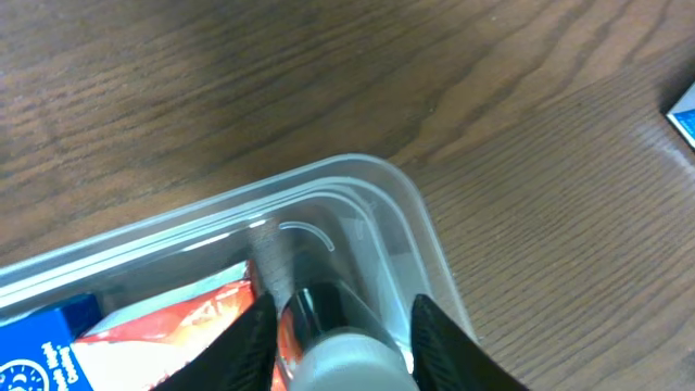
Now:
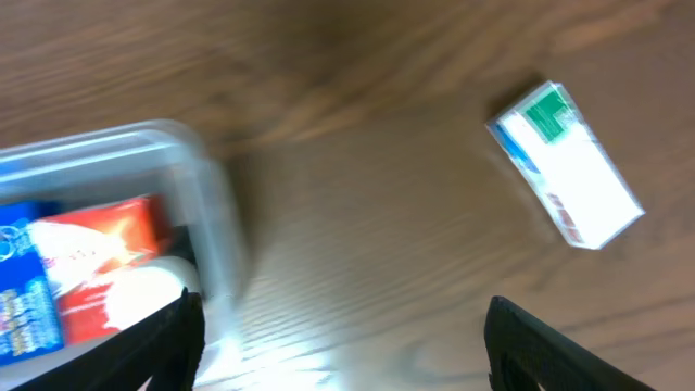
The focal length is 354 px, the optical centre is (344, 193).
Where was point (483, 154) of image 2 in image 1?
[663, 150]
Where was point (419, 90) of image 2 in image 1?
[579, 75]
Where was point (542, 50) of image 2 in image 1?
out of view
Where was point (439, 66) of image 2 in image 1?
[597, 42]
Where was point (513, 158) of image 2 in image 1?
out of view
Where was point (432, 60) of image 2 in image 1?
[588, 35]
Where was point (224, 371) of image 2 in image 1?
out of view
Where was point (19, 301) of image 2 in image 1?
out of view
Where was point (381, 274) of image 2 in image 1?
[568, 325]
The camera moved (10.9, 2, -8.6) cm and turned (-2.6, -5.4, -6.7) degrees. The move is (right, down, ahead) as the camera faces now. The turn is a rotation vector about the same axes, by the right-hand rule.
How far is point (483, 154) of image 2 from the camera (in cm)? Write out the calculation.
Same point in image 1: (663, 150)
Lens distortion: small
With the camera's turn undone = (663, 150) rotated by (2.6, 5.4, 6.7) degrees = (735, 172)
Disparity in x = 735 - 483 = 252 px
Pixels from centre = 735 - 344 = 391 px
Depth = (focal length · move right - pixels from centre · move ahead) / disparity = (354 · 10.9 - 391 · (-8.6)) / 252 = (3858.6 - (-3362.6)) / 252 = 7221.2 / 252 = 28.7 cm
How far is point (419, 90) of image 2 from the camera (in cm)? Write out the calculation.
Same point in image 1: (579, 75)
Lens distortion: small
With the camera's turn undone = (579, 75) rotated by (2.6, 5.4, 6.7) degrees = (649, 80)
Disparity in x = 649 - 419 = 230 px
Pixels from centre = 649 - 344 = 305 px
Depth = (focal length · move right - pixels from centre · move ahead) / disparity = (354 · 10.9 - 305 · (-8.6)) / 230 = (3858.6 - (-2623)) / 230 = 6481.6 / 230 = 28.2 cm
